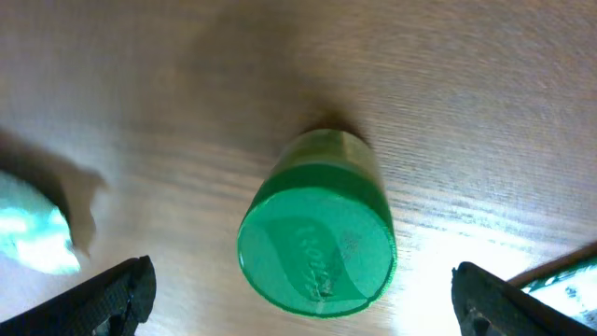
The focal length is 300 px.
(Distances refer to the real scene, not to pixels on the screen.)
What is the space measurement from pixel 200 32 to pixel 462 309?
0.18m

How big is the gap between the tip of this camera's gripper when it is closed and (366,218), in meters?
0.03

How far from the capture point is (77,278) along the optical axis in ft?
0.91

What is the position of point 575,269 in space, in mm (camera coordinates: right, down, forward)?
(179, 66, 193)

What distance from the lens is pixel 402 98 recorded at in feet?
0.56

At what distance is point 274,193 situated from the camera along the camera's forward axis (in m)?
0.12

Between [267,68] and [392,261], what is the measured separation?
0.410 feet

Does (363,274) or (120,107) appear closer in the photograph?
(363,274)

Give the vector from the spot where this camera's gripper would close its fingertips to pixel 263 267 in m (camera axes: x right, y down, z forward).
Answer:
(-0.013, 0.007, 0.030)

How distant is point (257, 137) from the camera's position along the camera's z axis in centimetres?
19.6

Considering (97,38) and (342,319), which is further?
(342,319)

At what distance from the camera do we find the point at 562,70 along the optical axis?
0.15m

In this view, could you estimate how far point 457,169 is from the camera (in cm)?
18.3

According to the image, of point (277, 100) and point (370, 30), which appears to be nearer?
point (370, 30)

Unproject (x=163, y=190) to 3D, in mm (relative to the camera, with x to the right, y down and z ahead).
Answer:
(-98, 18, 223)

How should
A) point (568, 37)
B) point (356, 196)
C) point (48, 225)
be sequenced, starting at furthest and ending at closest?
point (48, 225) → point (568, 37) → point (356, 196)

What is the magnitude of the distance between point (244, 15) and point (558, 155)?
0.639ft

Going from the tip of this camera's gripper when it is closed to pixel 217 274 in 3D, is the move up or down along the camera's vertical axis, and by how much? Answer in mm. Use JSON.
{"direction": "down", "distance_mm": 54}

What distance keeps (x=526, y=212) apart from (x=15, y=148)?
363 mm

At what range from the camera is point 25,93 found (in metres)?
0.21

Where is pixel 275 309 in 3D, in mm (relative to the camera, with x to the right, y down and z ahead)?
(-17, 120, 254)

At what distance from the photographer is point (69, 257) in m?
0.25

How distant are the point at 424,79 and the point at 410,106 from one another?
1.6cm

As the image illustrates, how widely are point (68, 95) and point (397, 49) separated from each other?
0.21 meters

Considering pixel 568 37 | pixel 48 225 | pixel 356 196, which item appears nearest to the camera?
pixel 356 196

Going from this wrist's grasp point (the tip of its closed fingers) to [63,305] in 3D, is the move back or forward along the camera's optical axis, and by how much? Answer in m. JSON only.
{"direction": "back", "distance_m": 0.030}

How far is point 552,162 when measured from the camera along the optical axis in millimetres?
173
